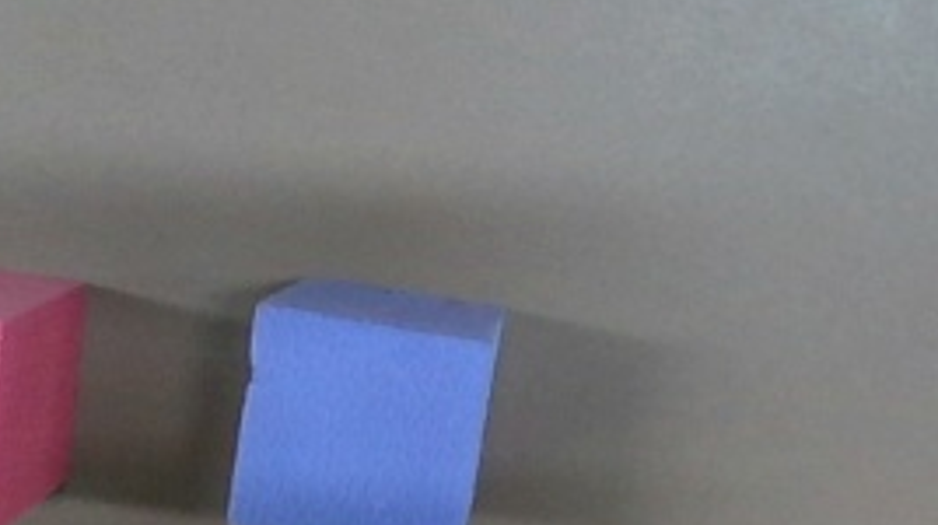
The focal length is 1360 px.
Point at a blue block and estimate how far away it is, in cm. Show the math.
Pixel: (369, 390)
Endpoints: (248, 399), (482, 438)
Apparent span = sqrt((482 - 248)^2 + (438 - 399)^2) = 237 px
Actual span: about 6.0 cm
Depth = focal length * actual span / apparent span = 1360 * 6.0 / 237 = 34.4 cm
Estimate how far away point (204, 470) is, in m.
0.397
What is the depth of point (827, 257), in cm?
38.7
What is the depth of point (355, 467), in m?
0.340
